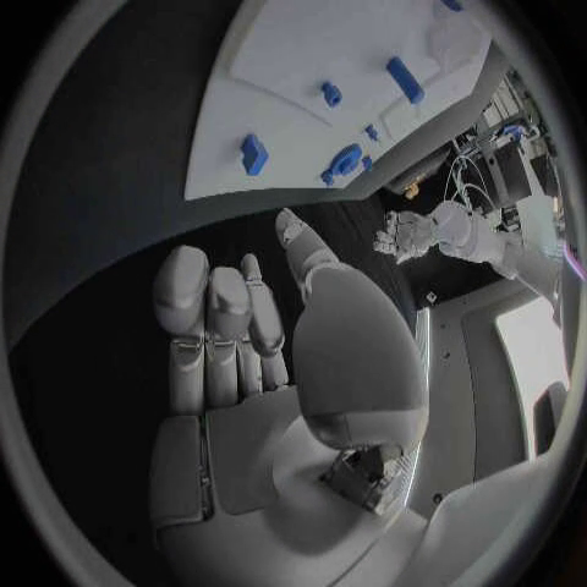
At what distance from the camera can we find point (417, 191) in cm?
141.4

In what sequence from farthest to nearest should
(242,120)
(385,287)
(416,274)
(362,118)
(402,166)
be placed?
(416,274)
(385,287)
(402,166)
(362,118)
(242,120)

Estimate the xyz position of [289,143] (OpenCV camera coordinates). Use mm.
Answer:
(1, -127, 146)

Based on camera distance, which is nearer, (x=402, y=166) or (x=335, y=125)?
(x=335, y=125)

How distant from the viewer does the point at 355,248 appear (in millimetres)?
1343

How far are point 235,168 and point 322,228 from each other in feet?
3.48

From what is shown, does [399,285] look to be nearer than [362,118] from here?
No

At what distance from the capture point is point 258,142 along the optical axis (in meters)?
0.12

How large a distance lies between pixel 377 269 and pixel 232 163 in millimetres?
1704

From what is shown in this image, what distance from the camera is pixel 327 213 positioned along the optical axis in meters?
1.20

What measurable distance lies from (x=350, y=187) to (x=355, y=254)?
3.178 ft

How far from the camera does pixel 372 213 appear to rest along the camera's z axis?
1.83 metres

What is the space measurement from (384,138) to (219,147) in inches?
10.65

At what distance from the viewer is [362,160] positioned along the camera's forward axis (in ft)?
0.89

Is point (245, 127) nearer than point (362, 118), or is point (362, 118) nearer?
point (245, 127)

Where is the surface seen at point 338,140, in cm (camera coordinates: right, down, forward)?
(6.5, -16.1, 17.4)

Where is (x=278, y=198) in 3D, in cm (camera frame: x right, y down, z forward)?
(-1.9, -14.0, 28.3)

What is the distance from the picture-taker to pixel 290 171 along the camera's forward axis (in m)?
0.20

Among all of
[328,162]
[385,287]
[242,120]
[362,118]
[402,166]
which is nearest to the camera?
[242,120]

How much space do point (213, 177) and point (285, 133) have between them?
0.08 m

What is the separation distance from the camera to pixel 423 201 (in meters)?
1.74

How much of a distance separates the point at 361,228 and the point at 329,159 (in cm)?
151.4

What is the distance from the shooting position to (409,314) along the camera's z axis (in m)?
1.94
